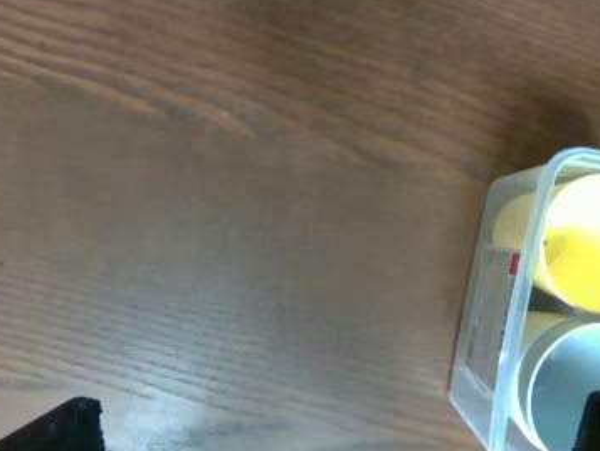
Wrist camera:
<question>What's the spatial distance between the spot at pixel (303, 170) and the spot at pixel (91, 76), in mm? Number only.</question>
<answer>146</answer>
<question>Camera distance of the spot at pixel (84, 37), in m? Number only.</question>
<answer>0.349</answer>
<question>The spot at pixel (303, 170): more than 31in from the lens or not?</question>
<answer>no</answer>
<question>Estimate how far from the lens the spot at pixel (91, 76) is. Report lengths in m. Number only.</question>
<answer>0.350</answer>
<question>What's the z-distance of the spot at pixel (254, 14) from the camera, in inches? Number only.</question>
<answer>14.1</answer>
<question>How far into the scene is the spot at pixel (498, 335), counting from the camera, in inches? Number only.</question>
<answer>11.4</answer>
